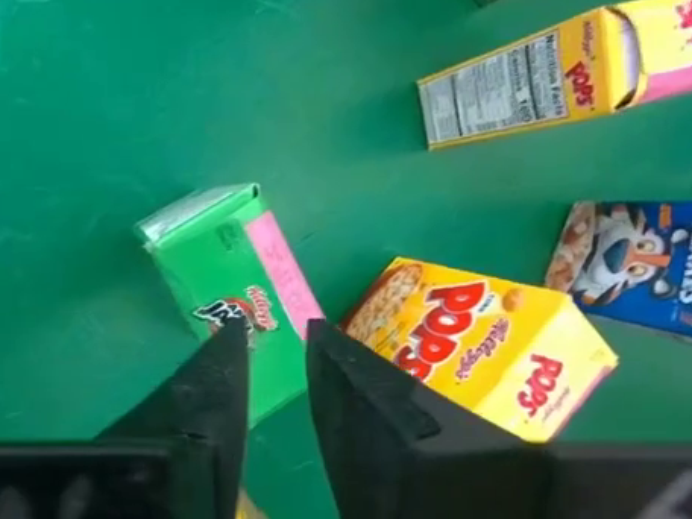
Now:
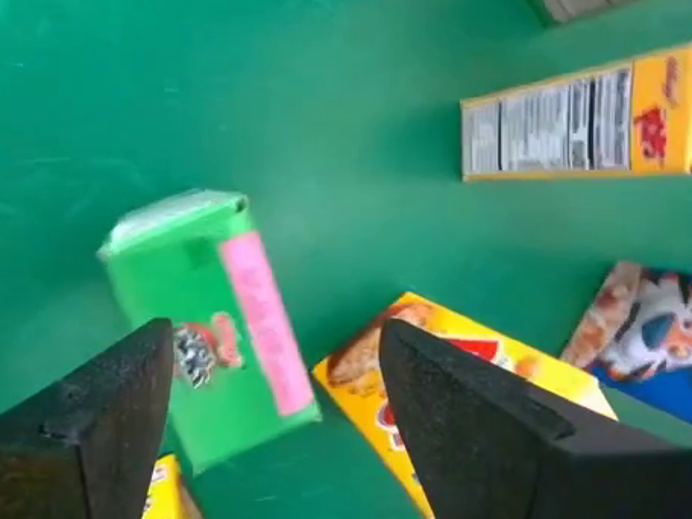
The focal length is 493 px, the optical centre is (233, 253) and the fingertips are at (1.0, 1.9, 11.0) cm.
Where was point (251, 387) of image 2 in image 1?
[286, 345]
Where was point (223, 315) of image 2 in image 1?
[255, 287]
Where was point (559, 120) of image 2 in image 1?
[504, 84]
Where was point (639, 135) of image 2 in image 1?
[571, 88]
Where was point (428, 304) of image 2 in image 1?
[417, 263]
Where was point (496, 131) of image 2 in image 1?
[452, 101]
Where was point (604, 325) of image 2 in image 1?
[572, 259]
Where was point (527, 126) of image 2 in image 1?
[478, 94]
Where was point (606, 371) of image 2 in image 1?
[579, 299]
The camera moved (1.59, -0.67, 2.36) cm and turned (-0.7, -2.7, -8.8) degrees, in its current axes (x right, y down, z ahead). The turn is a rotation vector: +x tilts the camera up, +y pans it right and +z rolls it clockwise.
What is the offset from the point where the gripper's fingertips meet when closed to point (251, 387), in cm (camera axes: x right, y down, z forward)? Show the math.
In image 1: (286, 345)
Lens distortion: small
With the camera's turn undone = (286, 345) rotated by (0.7, 2.7, 8.8) degrees = (295, 348)
Disparity in x = 295 - 251 = 44 px
Pixels from centre = 295 - 233 = 62 px
Depth = (focal length * move right - pixels from centre * move ahead) / disparity = (493 * 1.59 - 62 * 2.36) / 44 = (783.87 - 146.32) / 44 = 637.55 / 44 = 14.5 cm
Right of the camera = (x - centre x) * depth / focal length = (251 - 233) * 14.5 / 493 = 0.5 cm
Down from the camera = (y - centre y) * depth / focal length = (387 - 253) * 14.5 / 493 = 3.9 cm
From the fingertips = (right, down, depth) - fingertips = (0.5, 3.9, 14.5) - (1.0, 1.9, 11.0) = (-0.5, 2.0, 3.5) cm
If I closed now, would that point be between the fingertips? no
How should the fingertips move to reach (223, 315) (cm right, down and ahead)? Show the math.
In image 1: (255, 287)
Lens distortion: small
With the camera's turn undone = (255, 287) rotated by (0.7, 2.7, 8.8) degrees = (273, 286)
Disparity in x = 273 - 223 = 50 px
Pixels from centre = 273 - 233 = 40 px
Depth = (focal length * move right - pixels from centre * move ahead) / disparity = (493 * 1.59 - 40 * 2.36) / 50 = (783.87 - 94.4) / 50 = 689.47 / 50 = 13.8 cm
Right of the camera = (x - centre x) * depth / focal length = (223 - 233) * 13.8 / 493 = -0.3 cm
Down from the camera = (y - centre y) * depth / focal length = (315 - 253) * 13.8 / 493 = 1.7 cm
From the fingertips = (right, down, depth) - fingertips = (-0.3, 1.7, 13.8) - (1.0, 1.9, 11.0) = (-1.3, -0.2, 2.8) cm
If I closed now, would that point be between the fingertips? no
